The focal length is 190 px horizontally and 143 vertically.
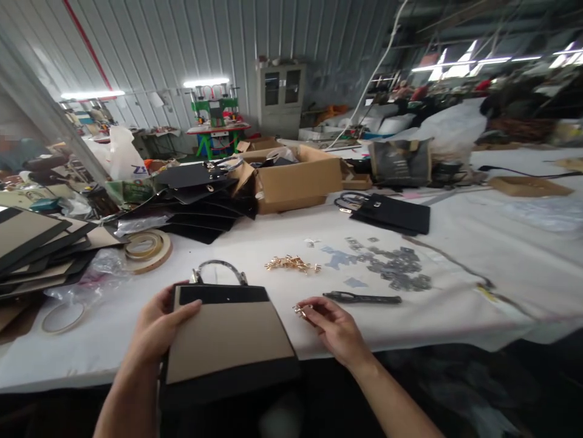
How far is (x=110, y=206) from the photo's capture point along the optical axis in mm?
676

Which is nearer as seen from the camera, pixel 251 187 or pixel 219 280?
pixel 219 280

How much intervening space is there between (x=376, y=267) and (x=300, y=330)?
0.312 m

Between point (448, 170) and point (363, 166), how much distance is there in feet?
1.077

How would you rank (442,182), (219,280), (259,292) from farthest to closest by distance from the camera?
(442,182) > (219,280) > (259,292)

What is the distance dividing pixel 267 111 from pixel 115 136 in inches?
163.34

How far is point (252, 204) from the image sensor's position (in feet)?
2.563

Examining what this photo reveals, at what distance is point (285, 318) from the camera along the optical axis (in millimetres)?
411

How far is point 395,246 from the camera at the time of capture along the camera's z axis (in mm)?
694

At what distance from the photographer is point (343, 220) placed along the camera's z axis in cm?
79.0

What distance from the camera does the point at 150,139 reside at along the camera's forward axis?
12.153ft

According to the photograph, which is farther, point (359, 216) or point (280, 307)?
point (359, 216)

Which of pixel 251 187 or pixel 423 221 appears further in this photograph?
pixel 423 221

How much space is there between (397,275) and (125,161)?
1.146 m

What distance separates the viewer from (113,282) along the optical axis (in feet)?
1.245

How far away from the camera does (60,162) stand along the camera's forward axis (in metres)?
0.668

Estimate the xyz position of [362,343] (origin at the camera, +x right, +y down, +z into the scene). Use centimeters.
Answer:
(11.1, 27.9, 36.8)

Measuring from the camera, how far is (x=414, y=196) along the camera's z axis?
1035 millimetres

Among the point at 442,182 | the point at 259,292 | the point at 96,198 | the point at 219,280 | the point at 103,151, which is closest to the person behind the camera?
the point at 259,292

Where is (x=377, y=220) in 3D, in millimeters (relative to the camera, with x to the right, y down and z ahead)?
(286, 8, 799)

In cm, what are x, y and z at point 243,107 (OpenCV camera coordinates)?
(-100.0, -310.0, 389.4)

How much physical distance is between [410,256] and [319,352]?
437 mm

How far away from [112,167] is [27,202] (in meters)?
0.571
